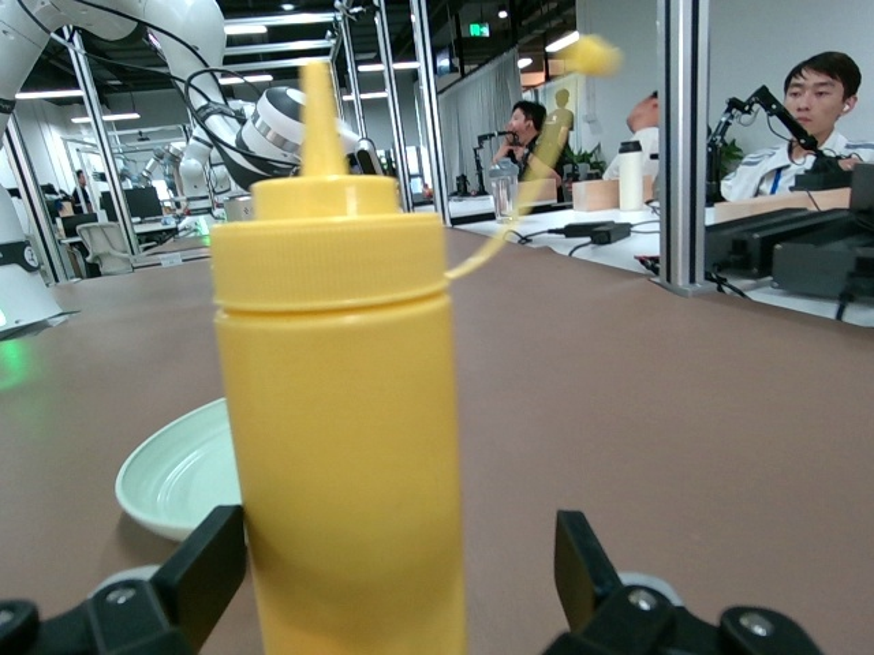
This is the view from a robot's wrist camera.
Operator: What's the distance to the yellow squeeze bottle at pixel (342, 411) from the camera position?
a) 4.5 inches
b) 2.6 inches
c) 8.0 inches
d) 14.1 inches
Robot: a
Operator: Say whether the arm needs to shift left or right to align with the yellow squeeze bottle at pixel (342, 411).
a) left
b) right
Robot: a
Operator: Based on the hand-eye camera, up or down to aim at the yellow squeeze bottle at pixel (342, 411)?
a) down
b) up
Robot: b
